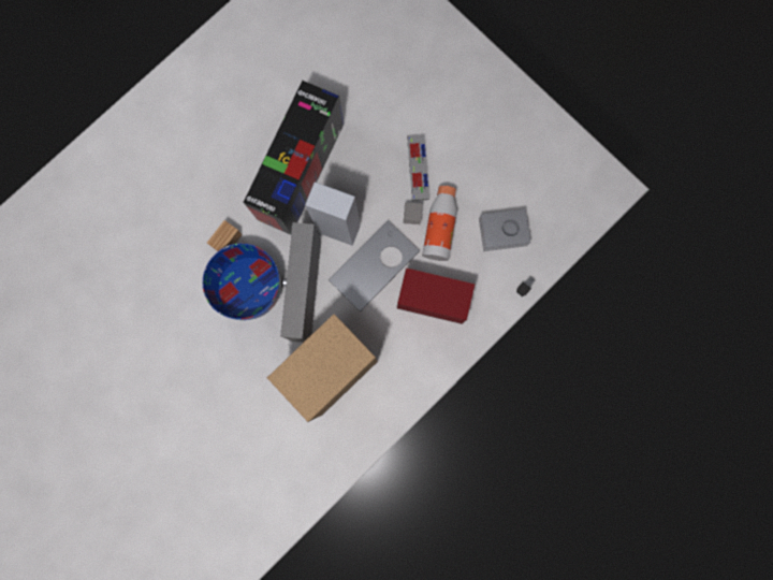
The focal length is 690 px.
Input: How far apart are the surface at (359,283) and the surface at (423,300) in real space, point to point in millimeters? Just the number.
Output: 128
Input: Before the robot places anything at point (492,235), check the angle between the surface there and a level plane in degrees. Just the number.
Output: 0
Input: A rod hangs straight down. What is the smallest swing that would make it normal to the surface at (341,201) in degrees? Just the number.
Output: 0
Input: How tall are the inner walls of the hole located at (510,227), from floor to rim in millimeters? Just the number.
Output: 21
